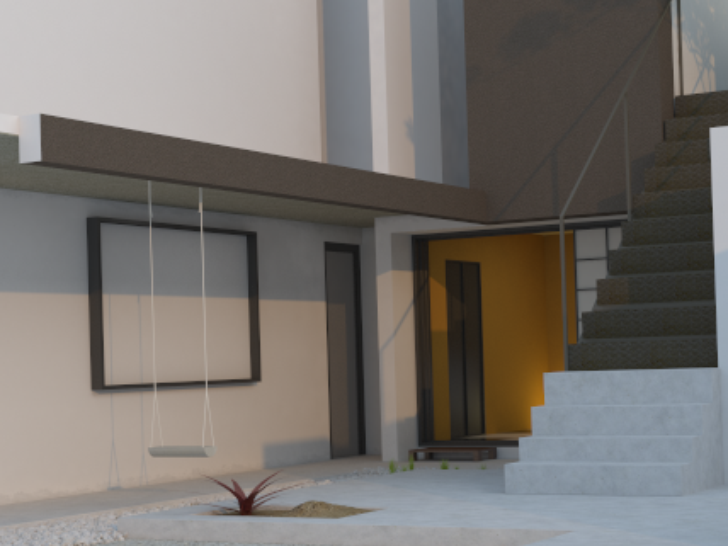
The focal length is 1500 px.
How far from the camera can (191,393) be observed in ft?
40.4

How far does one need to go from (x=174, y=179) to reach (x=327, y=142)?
18.7 ft

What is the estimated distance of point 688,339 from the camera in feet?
32.1

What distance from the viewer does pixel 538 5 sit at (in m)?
12.4

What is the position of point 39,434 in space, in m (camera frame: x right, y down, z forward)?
(-2.28, 1.15, 10.88)

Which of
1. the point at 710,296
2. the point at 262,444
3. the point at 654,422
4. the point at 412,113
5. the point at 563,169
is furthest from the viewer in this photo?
the point at 412,113

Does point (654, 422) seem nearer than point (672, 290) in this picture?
Yes

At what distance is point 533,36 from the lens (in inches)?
489

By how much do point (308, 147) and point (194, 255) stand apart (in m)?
2.01

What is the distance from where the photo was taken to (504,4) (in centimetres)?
1257

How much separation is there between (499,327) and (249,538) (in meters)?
7.28

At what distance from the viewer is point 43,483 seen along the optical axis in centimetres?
1088

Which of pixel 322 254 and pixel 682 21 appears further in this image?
pixel 322 254

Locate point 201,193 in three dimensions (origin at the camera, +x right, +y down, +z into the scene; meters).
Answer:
(-1.19, -0.59, 11.28)

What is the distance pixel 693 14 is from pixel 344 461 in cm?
498

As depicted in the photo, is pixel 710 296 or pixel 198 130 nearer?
pixel 710 296

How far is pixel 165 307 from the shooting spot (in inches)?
475

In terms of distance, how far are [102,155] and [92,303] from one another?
9.34ft

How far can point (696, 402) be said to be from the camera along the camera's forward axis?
9.16 m

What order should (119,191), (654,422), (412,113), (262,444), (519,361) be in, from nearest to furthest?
1. (654,422)
2. (119,191)
3. (262,444)
4. (412,113)
5. (519,361)

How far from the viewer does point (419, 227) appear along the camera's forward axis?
13.3 metres

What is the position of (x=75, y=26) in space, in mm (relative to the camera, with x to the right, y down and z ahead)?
(-2117, -1819, 11446)

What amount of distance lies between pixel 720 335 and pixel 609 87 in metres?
3.37
